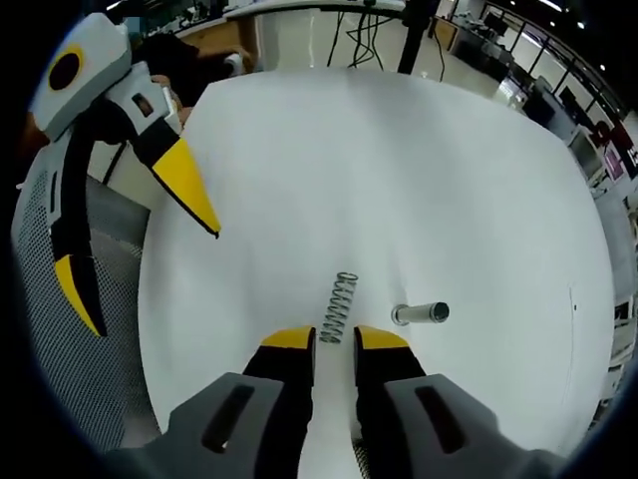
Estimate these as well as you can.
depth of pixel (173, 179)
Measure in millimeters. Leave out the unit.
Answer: 73
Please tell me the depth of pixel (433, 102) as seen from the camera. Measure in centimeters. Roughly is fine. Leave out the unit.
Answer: 26
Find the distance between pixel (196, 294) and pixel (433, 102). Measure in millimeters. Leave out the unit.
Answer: 401
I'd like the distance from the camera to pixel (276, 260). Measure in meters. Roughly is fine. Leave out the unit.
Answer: 0.16
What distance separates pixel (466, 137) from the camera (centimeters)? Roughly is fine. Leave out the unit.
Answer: 23
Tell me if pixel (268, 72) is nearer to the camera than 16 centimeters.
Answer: nope
